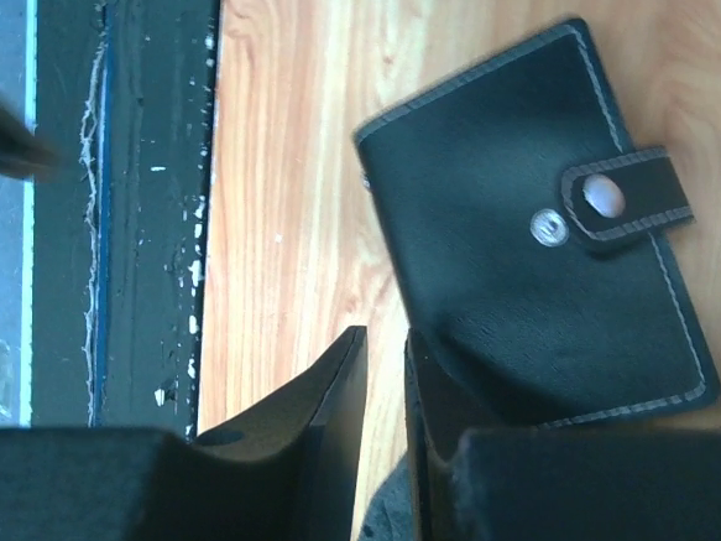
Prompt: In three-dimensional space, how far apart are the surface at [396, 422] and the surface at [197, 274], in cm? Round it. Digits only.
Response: 11

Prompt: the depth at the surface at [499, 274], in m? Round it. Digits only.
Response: 0.15

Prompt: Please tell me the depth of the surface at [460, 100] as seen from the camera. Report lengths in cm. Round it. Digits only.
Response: 15

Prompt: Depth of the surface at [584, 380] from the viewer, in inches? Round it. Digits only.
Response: 5

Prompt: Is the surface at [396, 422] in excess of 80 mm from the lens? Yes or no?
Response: Yes

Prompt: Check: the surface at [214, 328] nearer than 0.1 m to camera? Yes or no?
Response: No

